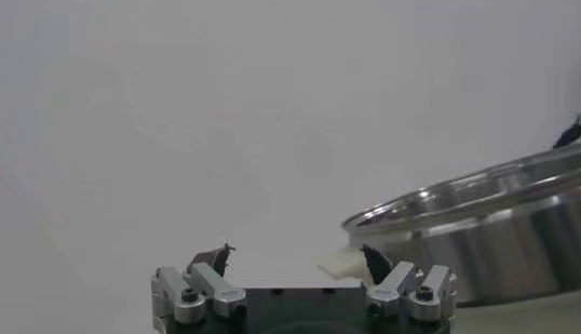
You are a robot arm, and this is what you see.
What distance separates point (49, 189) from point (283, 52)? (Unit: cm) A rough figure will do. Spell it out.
Fifty centimetres.

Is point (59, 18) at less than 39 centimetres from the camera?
No.

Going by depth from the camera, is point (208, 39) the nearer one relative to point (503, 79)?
Yes.

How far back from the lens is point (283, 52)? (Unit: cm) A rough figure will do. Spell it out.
Seventy-one centimetres.

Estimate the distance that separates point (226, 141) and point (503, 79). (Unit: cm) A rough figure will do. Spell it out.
Sixty-three centimetres.

